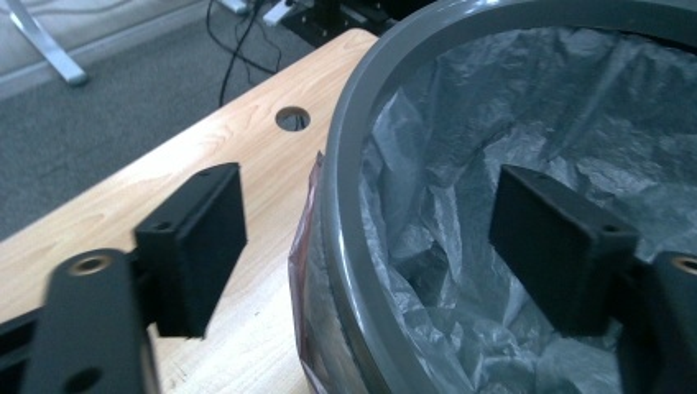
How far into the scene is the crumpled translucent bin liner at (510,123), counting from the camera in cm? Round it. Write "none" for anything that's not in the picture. about 24 cm
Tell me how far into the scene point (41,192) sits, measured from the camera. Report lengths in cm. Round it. about 108 cm
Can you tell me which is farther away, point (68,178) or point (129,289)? point (68,178)
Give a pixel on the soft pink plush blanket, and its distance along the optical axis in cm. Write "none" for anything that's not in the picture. none
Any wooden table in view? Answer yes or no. yes
